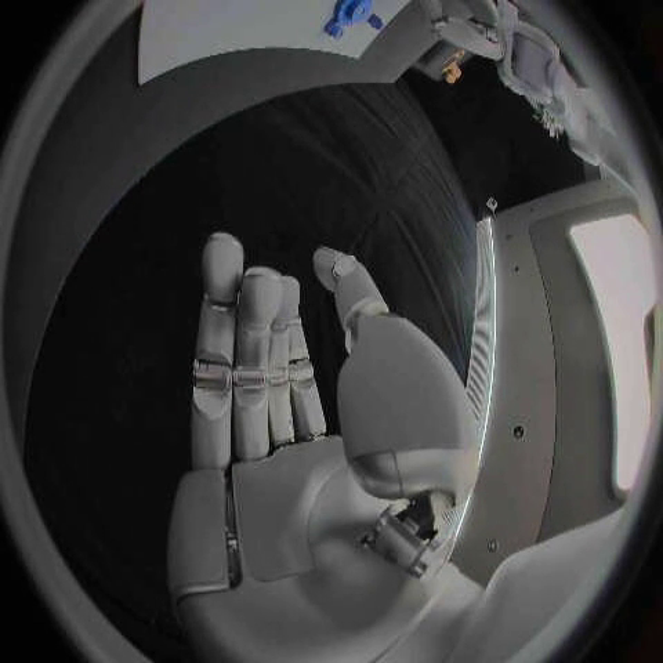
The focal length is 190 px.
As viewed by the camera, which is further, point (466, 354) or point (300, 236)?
point (466, 354)

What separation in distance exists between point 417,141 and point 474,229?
1425mm

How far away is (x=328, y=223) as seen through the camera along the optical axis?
0.720 m

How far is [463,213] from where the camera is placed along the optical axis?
175.9cm

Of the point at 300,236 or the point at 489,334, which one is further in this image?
the point at 489,334

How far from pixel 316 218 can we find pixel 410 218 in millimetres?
735

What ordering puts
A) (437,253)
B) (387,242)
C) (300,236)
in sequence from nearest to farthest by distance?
1. (300,236)
2. (387,242)
3. (437,253)

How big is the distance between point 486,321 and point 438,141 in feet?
6.233

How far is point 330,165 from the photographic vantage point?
2.442 feet

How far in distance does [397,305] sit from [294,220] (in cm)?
60.0

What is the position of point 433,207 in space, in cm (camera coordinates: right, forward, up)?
(88.5, 126.8, 82.2)

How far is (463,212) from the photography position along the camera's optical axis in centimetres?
177.2

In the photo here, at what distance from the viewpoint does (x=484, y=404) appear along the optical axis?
4.097 ft

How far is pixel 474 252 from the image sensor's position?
1.834 meters

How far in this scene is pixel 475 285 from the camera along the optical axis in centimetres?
172.3

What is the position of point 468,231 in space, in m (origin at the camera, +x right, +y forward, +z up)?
(1.777, 1.792, 1.001)

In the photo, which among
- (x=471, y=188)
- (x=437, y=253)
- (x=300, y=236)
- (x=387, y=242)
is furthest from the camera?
(x=471, y=188)

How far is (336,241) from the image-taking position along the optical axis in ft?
2.426

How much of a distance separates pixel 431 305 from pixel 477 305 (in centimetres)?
110.8

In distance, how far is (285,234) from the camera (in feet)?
2.008

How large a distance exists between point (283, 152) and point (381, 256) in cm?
59.4

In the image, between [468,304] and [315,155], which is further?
[468,304]

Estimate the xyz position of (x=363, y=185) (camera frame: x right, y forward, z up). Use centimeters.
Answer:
(19.8, 85.4, 61.3)
